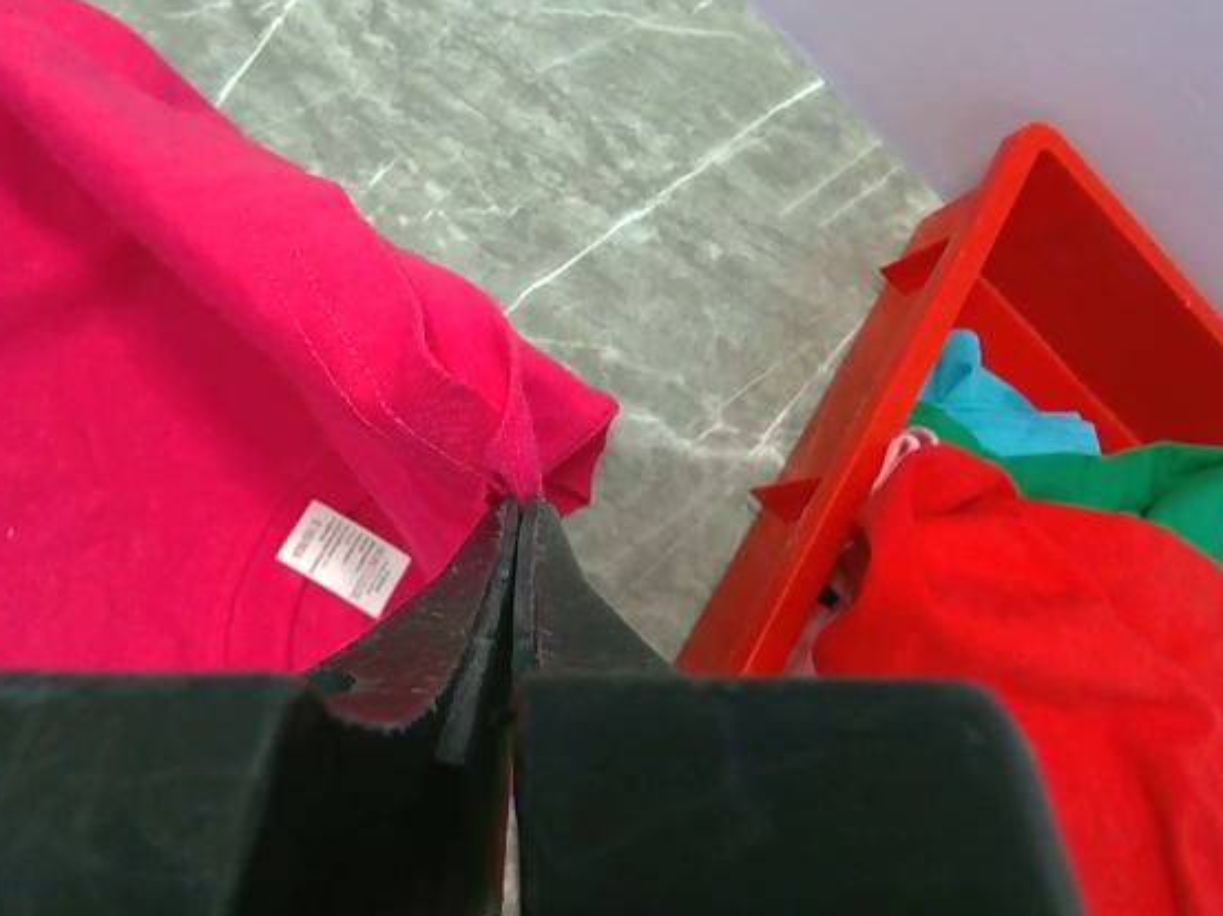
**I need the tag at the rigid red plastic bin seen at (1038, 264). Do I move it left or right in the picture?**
Right.

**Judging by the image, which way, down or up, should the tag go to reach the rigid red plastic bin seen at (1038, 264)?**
Up.

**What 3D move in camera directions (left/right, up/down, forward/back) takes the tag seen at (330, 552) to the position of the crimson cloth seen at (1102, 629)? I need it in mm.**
Right by 266 millimeters; down by 25 millimeters; back by 14 millimeters.

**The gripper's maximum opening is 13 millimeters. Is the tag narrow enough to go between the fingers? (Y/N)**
N.

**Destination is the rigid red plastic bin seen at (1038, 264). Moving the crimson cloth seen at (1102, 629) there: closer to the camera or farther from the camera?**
Farther.

